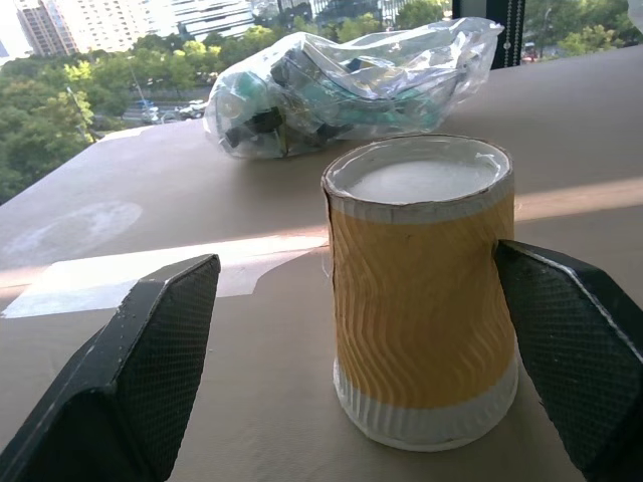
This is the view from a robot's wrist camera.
Please report the distance between the lens and the lone upturned corrugated paper cup. Use cm. Reply in plain English. (Use "absent" if it's out of view.)
It's about 10.7 centimeters away.
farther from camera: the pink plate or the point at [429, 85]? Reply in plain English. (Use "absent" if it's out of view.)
absent
